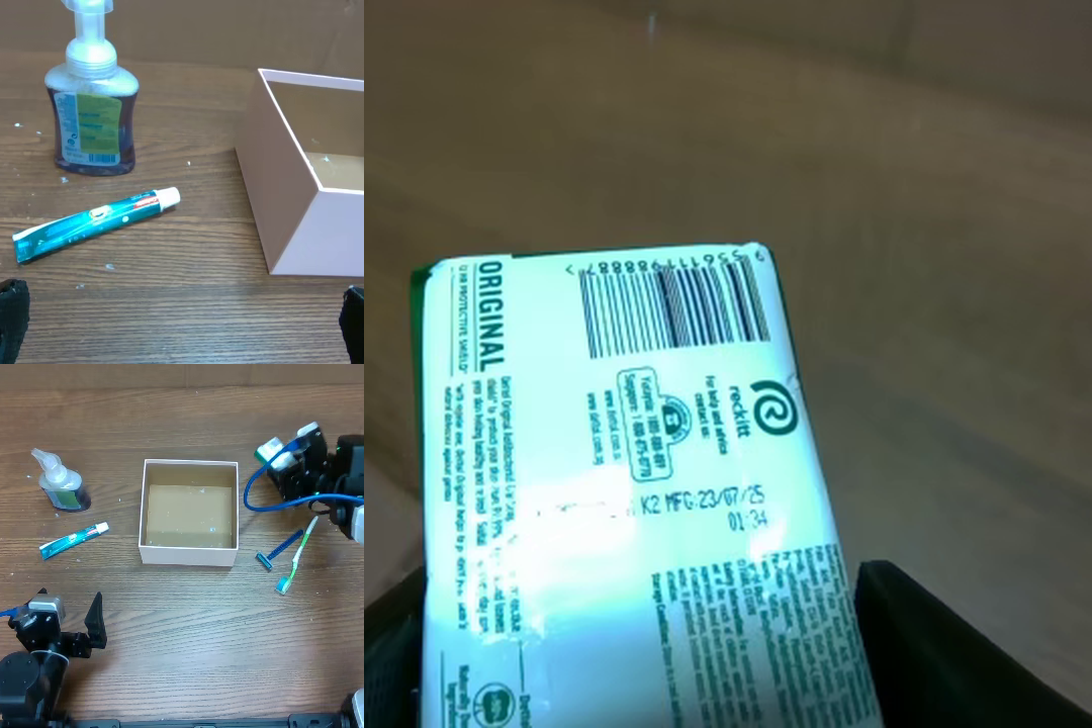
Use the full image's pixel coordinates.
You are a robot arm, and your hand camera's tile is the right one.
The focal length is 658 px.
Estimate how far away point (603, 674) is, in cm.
7.0
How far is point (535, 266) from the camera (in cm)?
9.0
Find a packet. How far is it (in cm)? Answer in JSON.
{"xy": [632, 486], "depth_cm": 7.8}
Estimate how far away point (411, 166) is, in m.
0.294
